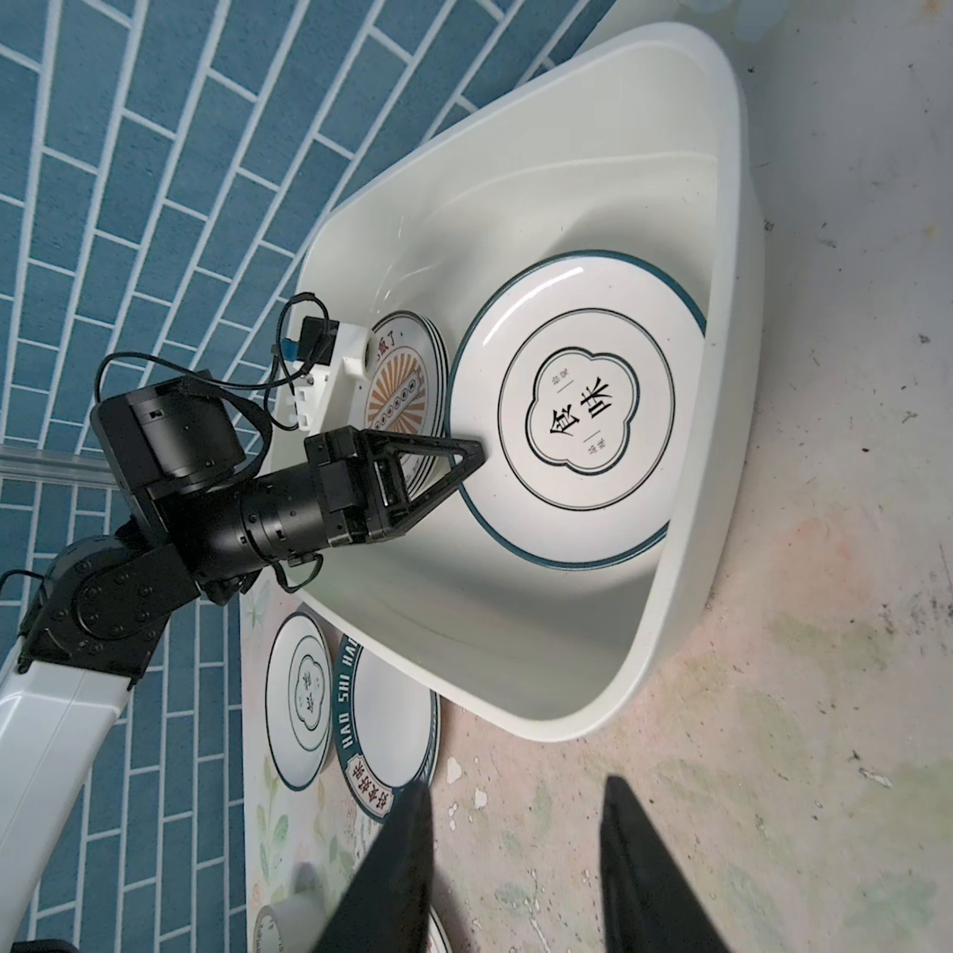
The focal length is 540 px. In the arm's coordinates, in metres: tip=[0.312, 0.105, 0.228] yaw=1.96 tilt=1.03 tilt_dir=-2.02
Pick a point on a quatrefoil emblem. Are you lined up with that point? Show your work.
Quatrefoil emblem: at (582, 414)
Going straight down, the gripper lands at: (865, 699)
Gap right in the image ~ -0.133 m
Gap up in the image ~ 0.156 m
Image right, in the arm's axes = (cos(yaw), sin(yaw)) = (cos(1.96), sin(1.96)) = (-0.379, 0.925)
Image up, in the arm's axes = (-sin(yaw), cos(yaw)) = (-0.925, -0.379)
Move = gap right * image right + gap up * image up = -0.133 * (-0.379, 0.925) + 0.156 * (-0.925, -0.379) = (-0.094, -0.182) m
Target = tip + move = (0.312, 0.105) + (-0.094, -0.182) = (0.218, -0.077) m
Distance to move = sqrt((-0.094)**2 + (-0.182)**2) = 0.205 m
Lined up (within 0.02 m)? 0.205 >= 0.02, so no
